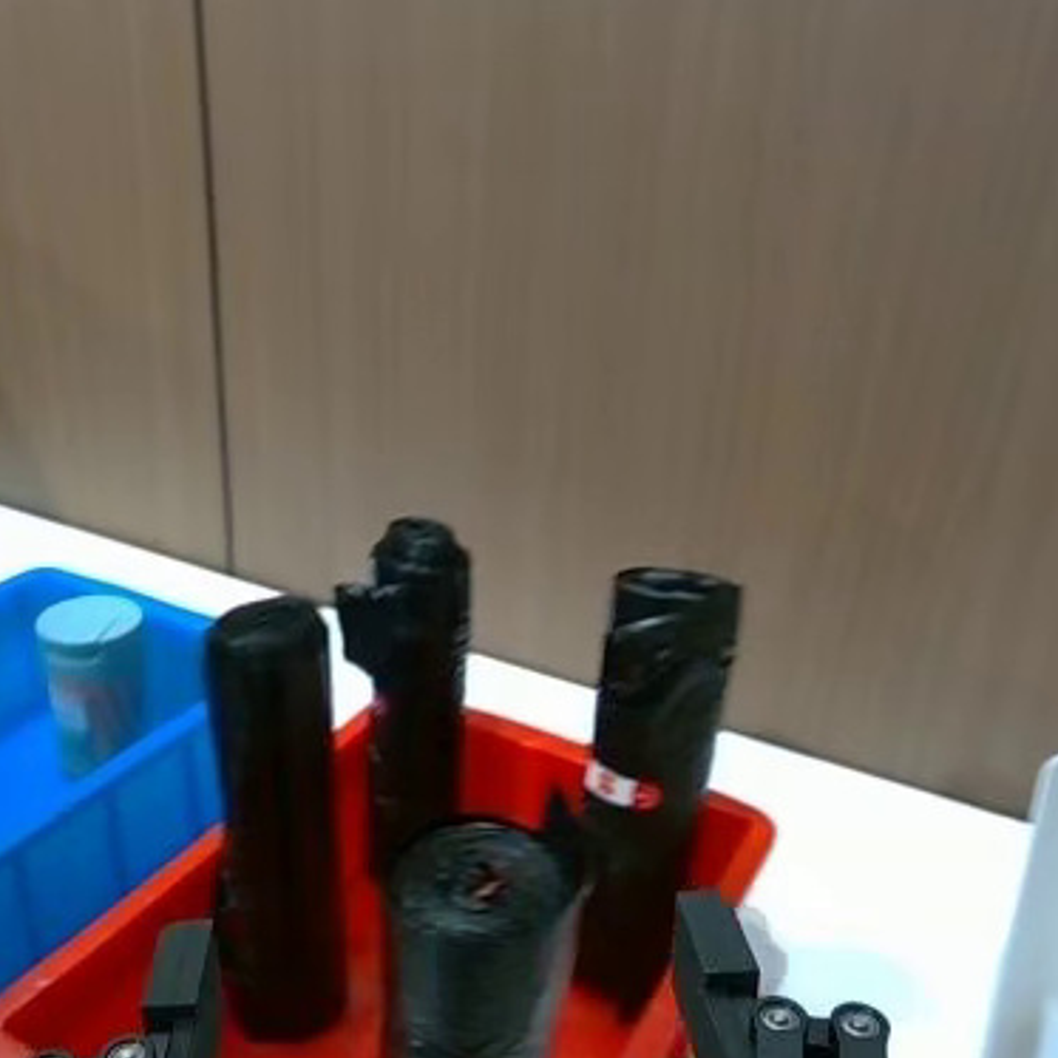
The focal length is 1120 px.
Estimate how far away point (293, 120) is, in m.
0.60
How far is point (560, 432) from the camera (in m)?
0.59
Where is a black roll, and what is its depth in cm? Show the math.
Position in the image: (265, 648)
Edges: (225, 821), (332, 815)
Apparent size = sqrt((332 - 225)^2 + (821 - 815)^2) = 107 px
Actual size ≈ 3.5 cm
Distance = focal length * actual size / apparent size = 1120 * 3.5 / 107 = 36.6 cm
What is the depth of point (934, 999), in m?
0.43
